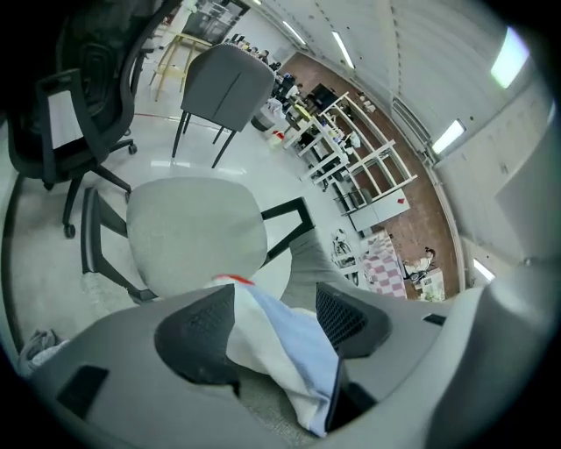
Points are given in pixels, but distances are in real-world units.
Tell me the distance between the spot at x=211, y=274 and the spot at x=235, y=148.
~143.7 centimetres
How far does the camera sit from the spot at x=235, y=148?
~133.6 centimetres
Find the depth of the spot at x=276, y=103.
~149.2 centimetres
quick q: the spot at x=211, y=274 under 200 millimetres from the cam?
no
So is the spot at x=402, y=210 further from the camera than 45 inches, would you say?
yes
